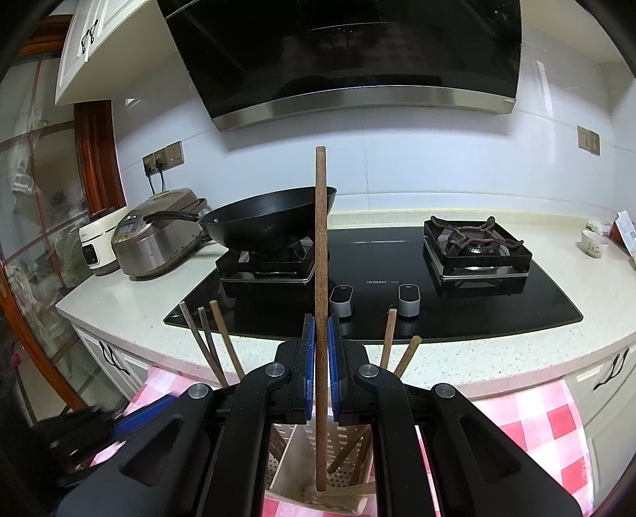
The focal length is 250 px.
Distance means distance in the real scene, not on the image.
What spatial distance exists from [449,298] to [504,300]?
0.354 ft

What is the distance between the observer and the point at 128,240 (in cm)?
53.1

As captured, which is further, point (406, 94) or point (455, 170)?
point (455, 170)

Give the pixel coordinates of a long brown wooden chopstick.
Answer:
(320, 238)

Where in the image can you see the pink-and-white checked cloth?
(536, 428)

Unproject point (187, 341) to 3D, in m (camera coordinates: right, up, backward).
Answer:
(-0.224, -0.133, -0.361)

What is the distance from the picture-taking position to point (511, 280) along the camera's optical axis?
37.3 cm

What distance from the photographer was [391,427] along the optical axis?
54 millimetres

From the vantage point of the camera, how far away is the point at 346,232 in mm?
704

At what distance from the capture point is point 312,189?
0.605 meters

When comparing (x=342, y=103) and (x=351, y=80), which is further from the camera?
(x=342, y=103)

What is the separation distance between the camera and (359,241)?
0.636 meters

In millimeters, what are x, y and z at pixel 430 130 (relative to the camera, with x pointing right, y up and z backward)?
(334, 399, -607)

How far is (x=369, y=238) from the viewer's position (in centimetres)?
64.7

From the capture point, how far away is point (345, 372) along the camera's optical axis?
0.080 m

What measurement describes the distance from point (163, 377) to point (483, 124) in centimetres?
108.6

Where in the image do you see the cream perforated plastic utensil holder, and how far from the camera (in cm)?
(294, 449), 17.4 cm

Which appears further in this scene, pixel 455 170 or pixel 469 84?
pixel 455 170

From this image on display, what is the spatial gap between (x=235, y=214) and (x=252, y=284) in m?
0.214

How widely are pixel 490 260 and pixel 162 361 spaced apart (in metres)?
0.629
